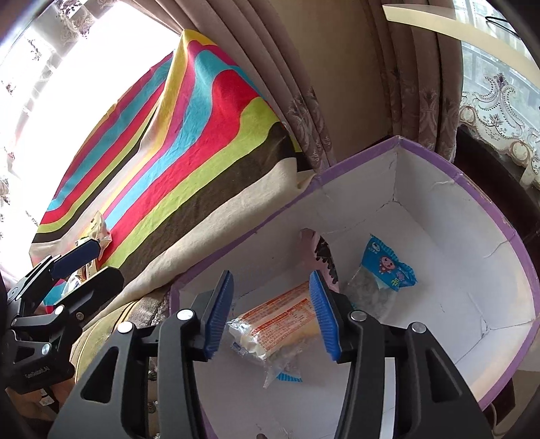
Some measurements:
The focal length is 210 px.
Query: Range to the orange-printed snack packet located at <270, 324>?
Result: 17.5 centimetres.
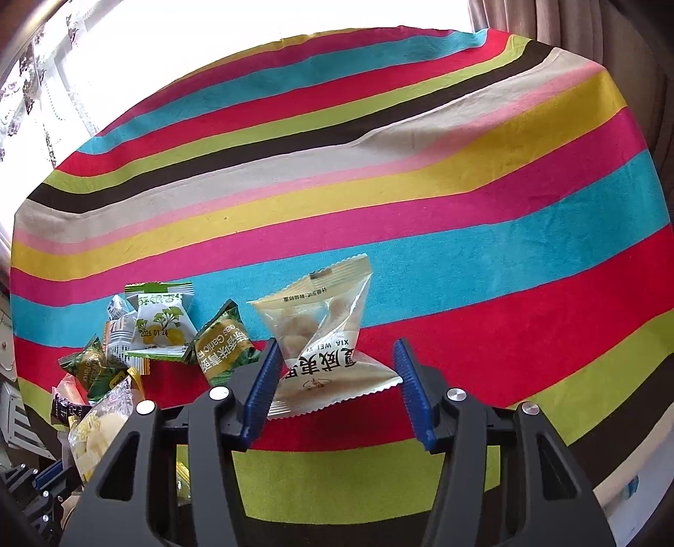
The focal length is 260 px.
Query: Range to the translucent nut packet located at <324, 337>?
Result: 10.8 centimetres.
